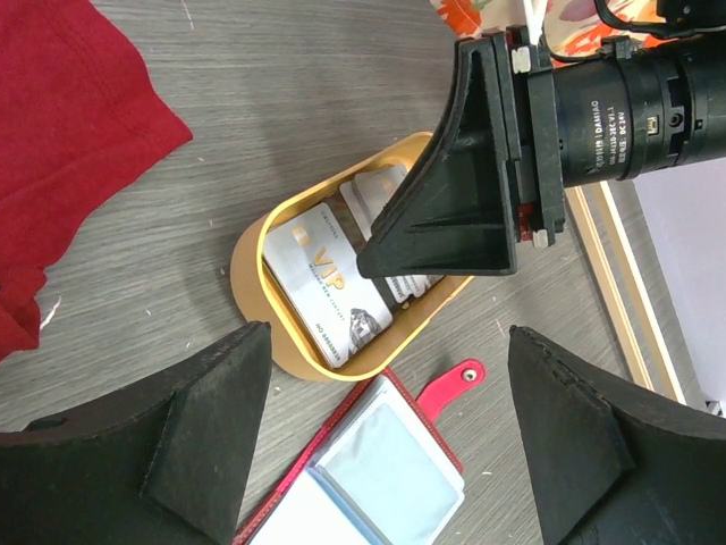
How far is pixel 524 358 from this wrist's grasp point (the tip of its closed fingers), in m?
0.041

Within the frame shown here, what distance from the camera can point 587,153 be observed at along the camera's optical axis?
0.679ft

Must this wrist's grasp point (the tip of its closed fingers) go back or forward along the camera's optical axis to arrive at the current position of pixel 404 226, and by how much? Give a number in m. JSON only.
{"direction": "forward", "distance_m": 0.084}

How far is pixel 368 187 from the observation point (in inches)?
12.79

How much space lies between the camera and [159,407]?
0.278ft

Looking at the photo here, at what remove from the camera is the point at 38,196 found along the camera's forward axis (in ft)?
0.712

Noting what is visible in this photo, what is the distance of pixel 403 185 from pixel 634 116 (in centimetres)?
10.4

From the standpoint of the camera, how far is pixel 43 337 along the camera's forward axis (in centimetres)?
21.5

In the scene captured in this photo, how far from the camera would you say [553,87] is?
0.191 m

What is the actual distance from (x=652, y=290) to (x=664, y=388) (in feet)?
0.529

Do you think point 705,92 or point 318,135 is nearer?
point 705,92

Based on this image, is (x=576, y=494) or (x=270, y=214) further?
(x=270, y=214)

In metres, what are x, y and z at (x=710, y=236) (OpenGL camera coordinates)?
(0.451, 0.046, -0.601)

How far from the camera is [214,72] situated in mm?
290

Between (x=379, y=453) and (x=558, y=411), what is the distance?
0.645ft

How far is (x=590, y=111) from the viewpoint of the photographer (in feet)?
0.658

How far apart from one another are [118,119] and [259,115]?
0.269 feet

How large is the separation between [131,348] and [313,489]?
12.0 centimetres

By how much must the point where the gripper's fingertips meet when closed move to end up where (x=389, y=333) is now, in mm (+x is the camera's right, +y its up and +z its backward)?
(9, -19, -153)

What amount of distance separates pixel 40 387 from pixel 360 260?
0.484 ft

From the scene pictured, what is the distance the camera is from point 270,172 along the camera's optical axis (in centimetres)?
29.9

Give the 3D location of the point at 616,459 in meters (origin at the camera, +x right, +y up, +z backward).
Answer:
(0.040, -0.029, -0.074)

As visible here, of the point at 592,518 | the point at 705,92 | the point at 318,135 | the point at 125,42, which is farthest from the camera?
the point at 318,135

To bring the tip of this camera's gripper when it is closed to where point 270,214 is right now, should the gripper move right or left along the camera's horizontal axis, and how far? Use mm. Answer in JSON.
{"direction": "left", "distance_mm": 52}

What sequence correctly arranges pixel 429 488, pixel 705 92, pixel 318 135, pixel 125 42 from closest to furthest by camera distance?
pixel 705 92 < pixel 125 42 < pixel 429 488 < pixel 318 135

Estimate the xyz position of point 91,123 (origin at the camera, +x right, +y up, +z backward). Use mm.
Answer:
(-128, 70, -239)

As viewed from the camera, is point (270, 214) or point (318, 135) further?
point (318, 135)
